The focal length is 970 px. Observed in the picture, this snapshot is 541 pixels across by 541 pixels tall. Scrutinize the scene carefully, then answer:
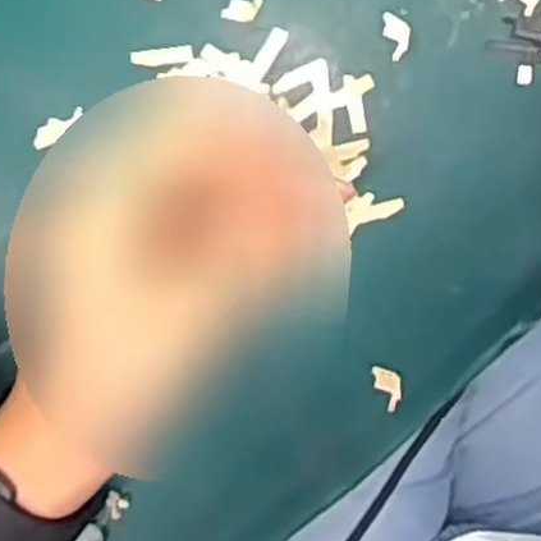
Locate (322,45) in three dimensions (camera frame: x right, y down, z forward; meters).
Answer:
(0.019, -0.084, 0.359)

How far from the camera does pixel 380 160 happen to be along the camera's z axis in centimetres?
36.7

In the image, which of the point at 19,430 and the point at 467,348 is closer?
the point at 19,430

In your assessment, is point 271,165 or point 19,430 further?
point 271,165

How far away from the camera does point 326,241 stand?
0.366 m

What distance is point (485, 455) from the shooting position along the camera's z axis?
1.739 ft

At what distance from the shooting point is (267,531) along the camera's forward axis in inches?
15.16

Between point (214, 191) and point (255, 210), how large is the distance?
16mm

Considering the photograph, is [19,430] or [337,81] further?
[337,81]

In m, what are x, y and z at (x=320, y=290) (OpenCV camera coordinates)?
(0.019, 0.008, 0.367)

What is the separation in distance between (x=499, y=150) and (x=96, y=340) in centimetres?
16.5

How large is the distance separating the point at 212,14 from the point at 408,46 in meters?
0.074

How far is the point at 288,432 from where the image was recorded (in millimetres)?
378

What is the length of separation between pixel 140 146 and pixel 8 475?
12.0cm

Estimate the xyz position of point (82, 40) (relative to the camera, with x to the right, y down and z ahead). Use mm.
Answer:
(-68, -84, 359)

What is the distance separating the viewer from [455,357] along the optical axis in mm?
373

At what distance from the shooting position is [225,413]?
0.375 meters

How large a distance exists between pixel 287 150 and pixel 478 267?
0.087 m

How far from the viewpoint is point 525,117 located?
367 mm

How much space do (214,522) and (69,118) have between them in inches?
6.36

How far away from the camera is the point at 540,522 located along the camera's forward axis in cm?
51.1
